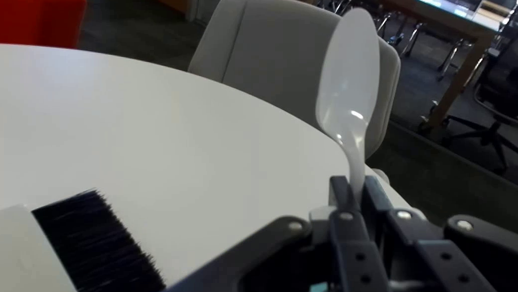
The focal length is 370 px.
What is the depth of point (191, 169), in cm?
47.1
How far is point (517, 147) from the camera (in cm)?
278.7
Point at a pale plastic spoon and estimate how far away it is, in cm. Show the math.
Position in the image: (348, 87)
Opposite edges: (317, 99), (373, 108)
Span in pixels = √((373 - 317)² + (108 - 99)²) = 57 px
Physical span ≈ 2.7 cm
Distance = focal length · physical span / span in pixels = 370 · 2.7 / 57 = 17.5 cm
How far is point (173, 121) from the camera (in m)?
0.544
